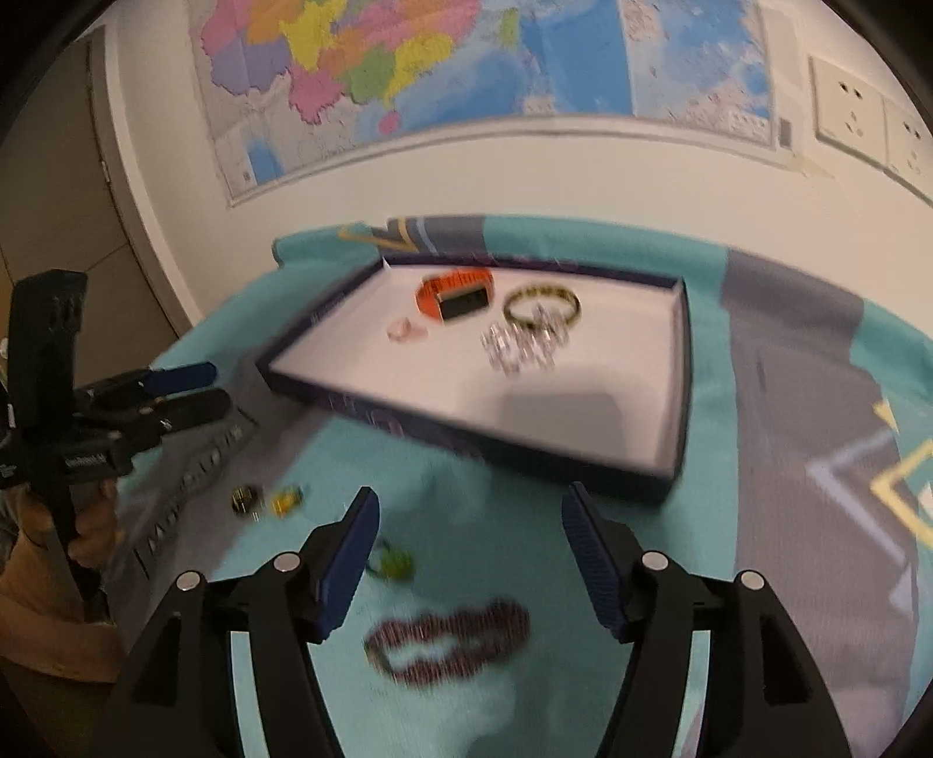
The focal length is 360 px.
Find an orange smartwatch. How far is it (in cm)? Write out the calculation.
Pixel: (458, 293)
Opposite edges: (417, 305), (492, 283)
Size in pixels = √((492 − 417)² + (305 − 283)²) = 78 px
Actual size ≈ 6.4 cm
Depth = focal length × actual size / size in pixels = 360 × 6.4 / 78 = 29.5 cm
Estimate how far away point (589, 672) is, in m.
0.10
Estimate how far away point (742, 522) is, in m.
0.13
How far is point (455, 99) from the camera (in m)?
0.28
